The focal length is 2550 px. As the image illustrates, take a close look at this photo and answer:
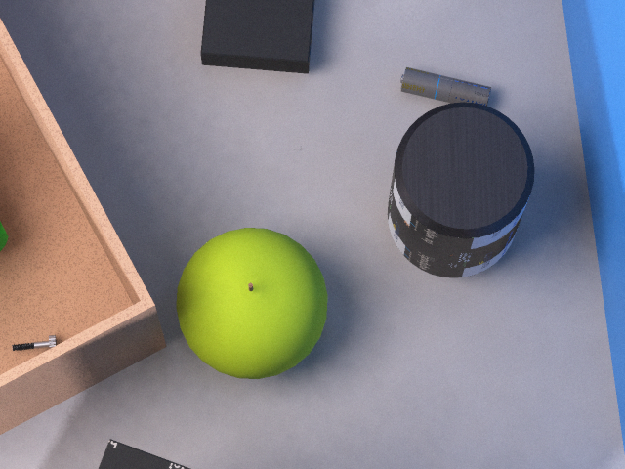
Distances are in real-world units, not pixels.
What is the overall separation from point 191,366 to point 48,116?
179mm

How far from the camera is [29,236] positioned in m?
1.440

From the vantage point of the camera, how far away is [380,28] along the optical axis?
4.828ft

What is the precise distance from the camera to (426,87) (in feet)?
4.757

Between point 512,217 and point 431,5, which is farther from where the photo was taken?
point 431,5

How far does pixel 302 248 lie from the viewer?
1388 millimetres

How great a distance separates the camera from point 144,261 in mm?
1440

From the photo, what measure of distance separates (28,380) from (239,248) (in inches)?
5.35

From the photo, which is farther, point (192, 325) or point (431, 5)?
point (431, 5)

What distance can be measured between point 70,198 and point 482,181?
25.0 centimetres

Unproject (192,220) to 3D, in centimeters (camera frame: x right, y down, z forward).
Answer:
(-6.8, -0.8, 144.6)

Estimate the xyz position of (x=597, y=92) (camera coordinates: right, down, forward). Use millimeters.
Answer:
(154, -77, 1377)

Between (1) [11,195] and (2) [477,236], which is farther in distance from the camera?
(1) [11,195]

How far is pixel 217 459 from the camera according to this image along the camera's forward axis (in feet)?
4.645

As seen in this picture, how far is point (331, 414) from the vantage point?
1.422 metres

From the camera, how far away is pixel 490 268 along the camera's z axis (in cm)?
144.1

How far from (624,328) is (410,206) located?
13.7 centimetres
